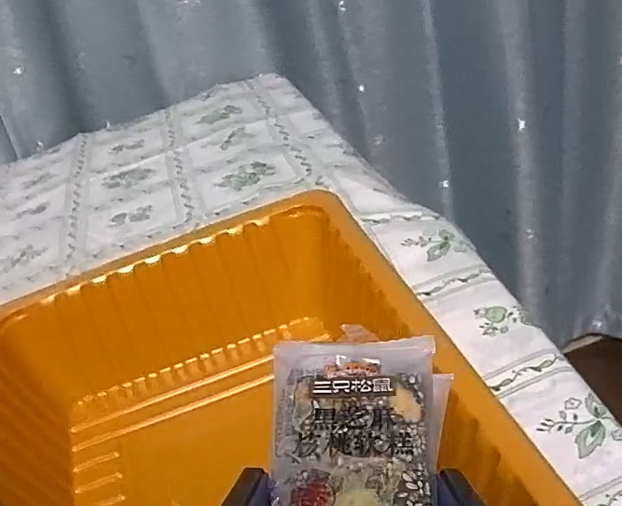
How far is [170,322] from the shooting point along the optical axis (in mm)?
389

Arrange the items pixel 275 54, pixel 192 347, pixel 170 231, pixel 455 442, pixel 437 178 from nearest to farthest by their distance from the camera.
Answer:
1. pixel 455 442
2. pixel 192 347
3. pixel 170 231
4. pixel 275 54
5. pixel 437 178

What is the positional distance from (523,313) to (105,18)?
2.180 feet

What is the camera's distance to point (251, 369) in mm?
380

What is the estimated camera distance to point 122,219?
22.43 inches

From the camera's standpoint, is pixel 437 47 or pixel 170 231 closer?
pixel 170 231

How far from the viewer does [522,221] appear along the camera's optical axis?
1012mm

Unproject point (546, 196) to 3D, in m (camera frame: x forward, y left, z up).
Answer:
(1.044, -0.365, 0.092)

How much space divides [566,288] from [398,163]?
0.458 m

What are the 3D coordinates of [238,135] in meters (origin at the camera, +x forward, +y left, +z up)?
(0.660, 0.070, 0.112)

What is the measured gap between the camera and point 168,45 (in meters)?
0.813

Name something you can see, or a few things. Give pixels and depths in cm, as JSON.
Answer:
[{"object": "grey sesame-walnut snack packet", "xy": [351, 474], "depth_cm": 13.6}, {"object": "orange tray", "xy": [22, 381], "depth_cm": 35.1}]

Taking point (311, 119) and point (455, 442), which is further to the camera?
point (311, 119)

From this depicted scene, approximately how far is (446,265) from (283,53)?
20.77 inches

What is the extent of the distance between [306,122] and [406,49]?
351 mm

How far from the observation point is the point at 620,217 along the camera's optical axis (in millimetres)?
1203

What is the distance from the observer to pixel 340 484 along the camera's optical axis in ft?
0.442

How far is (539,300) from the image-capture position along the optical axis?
1129mm
